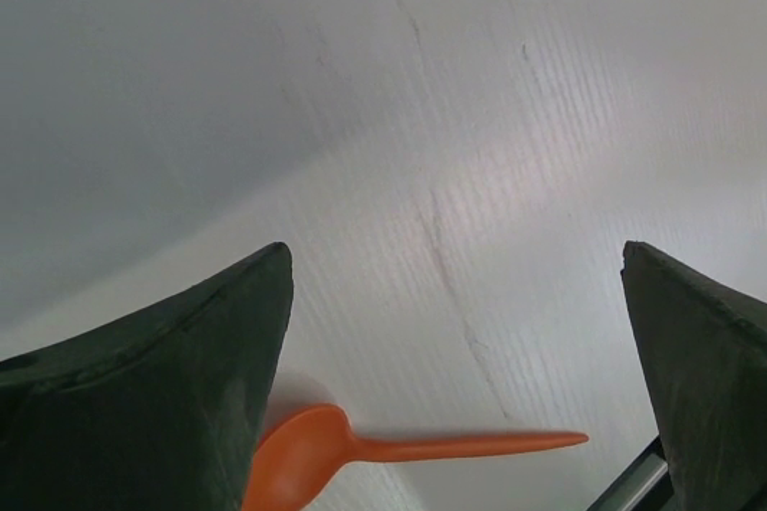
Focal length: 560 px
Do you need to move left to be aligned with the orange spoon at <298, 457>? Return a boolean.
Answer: true
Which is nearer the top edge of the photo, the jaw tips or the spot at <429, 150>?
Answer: the spot at <429, 150>
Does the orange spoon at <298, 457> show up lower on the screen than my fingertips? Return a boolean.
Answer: true
